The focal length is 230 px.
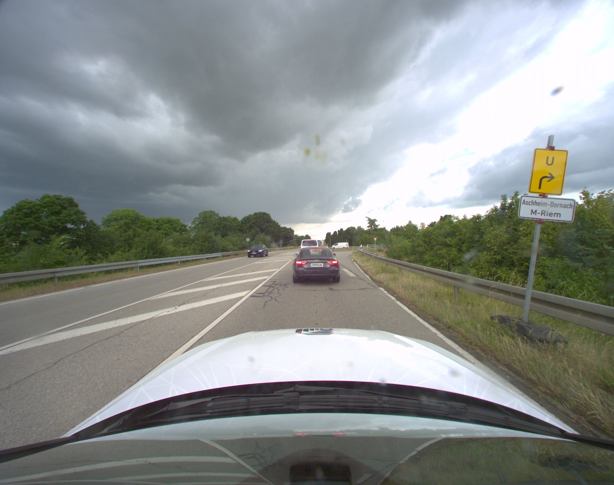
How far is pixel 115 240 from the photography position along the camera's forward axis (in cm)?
3701

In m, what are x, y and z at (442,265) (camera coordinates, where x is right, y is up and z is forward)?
(12.64, -2.31, 22.19)

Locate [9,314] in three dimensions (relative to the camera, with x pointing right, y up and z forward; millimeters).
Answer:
(-6904, -1648, 5262)

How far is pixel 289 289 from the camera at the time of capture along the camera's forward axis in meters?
7.77

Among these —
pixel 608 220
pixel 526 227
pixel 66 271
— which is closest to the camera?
pixel 66 271

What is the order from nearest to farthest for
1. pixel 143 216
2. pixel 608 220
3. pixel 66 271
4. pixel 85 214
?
pixel 66 271 < pixel 608 220 < pixel 85 214 < pixel 143 216

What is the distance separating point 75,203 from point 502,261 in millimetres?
50103

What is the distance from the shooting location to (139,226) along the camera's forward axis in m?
41.8

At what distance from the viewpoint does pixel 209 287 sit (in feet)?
27.2

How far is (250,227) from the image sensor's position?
7305 centimetres

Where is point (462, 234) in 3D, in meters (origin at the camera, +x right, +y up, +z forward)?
(15.00, 0.63, 22.80)

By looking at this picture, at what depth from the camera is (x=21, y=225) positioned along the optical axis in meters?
25.8

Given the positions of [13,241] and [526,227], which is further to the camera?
[13,241]

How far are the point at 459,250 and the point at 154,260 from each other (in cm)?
2531

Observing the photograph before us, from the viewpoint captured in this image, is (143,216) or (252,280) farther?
(143,216)

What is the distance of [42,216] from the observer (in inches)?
1095

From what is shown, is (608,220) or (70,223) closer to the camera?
(608,220)

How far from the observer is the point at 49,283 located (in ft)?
27.9

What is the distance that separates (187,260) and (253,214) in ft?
184

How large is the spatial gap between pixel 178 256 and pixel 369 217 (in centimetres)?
6440

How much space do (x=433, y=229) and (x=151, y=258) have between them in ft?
92.8

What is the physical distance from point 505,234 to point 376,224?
59045 millimetres

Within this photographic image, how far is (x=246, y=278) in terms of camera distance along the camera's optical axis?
10416mm
